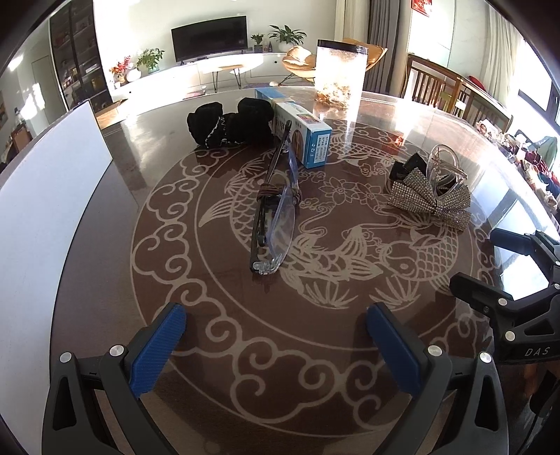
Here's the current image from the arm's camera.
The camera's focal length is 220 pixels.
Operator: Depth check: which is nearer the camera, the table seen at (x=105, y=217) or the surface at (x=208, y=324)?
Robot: the surface at (x=208, y=324)
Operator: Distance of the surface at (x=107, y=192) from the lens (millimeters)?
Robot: around 183 mm
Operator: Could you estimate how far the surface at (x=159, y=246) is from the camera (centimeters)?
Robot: around 14.1 cm
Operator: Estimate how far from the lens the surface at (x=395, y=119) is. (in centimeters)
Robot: around 28.9 cm
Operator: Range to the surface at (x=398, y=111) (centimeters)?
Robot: around 32.2 cm
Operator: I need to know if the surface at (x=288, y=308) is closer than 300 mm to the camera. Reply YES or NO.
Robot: YES
